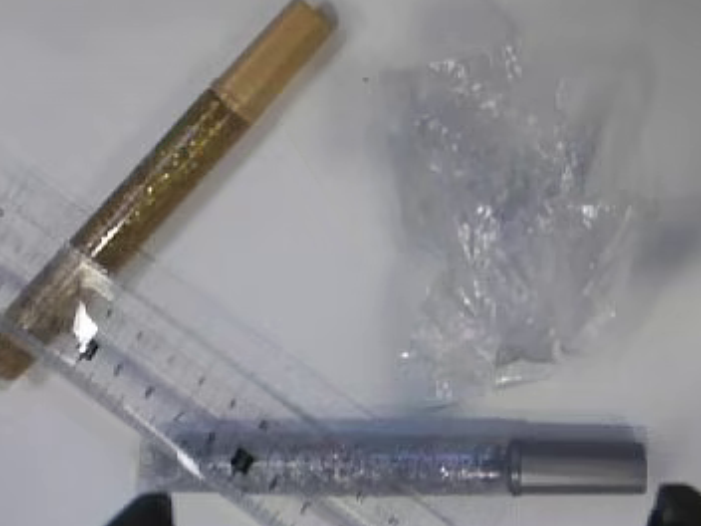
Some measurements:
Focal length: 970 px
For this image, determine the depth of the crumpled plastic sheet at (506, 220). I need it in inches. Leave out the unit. 9.7
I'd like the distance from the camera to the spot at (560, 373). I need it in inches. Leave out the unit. 9.5
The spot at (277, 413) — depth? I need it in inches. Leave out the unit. 10.1
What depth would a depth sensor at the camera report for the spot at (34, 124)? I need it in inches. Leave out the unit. 11.0
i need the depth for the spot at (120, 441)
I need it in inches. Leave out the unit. 10.6
